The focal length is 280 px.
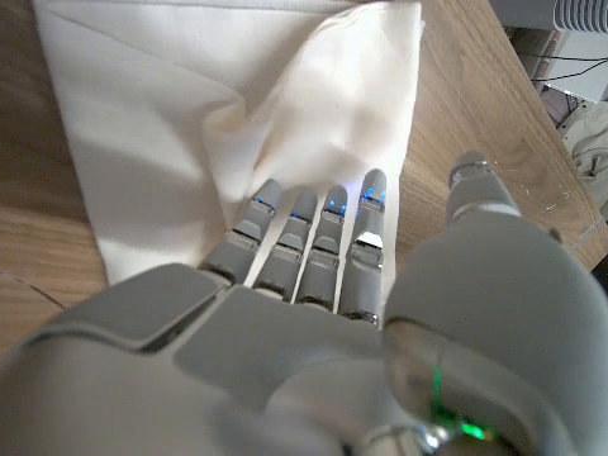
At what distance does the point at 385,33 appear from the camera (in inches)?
6.52

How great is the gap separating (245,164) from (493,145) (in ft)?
0.767

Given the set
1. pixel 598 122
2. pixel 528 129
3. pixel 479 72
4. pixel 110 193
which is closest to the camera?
pixel 110 193

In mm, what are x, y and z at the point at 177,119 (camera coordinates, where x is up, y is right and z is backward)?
(51, -63, -159)

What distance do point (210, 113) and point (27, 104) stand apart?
7.0 centimetres

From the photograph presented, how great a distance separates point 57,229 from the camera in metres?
0.171

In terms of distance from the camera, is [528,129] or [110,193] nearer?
[110,193]

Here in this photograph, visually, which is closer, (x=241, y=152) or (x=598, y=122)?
(x=241, y=152)

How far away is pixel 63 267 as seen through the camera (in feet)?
0.599

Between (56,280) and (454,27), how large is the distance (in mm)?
285

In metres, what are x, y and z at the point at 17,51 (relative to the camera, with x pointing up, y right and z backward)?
(0.063, -0.110, -0.133)

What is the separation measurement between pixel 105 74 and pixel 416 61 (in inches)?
6.47

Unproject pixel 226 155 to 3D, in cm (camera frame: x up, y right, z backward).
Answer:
(3.6, -4.0, -16.3)

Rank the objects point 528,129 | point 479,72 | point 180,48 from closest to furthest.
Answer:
1. point 180,48
2. point 479,72
3. point 528,129

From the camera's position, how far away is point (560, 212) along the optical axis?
36.0 cm

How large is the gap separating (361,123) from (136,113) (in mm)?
119

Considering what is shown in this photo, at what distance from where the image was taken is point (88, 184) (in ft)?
0.534

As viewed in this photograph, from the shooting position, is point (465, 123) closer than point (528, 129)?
Yes

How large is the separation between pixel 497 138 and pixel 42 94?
0.313 m

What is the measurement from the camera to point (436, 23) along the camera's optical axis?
175 millimetres

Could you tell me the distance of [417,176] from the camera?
23.6cm

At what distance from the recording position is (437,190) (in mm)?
253

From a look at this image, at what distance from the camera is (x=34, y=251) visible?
173mm
